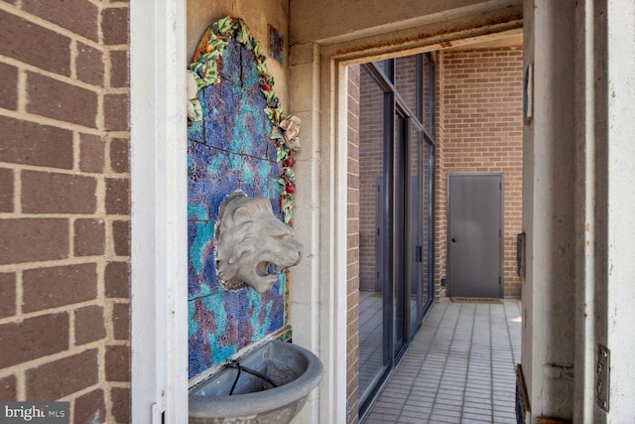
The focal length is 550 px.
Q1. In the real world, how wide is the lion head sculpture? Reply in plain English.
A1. Measured across, the lion head sculpture comes to 0.34m.

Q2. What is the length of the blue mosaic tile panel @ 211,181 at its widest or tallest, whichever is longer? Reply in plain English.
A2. At its longest, the blue mosaic tile panel @ 211,181 measures roughly 1.40m.

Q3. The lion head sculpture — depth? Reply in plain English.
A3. The camera is separated from the lion head sculpture by 2.31m.

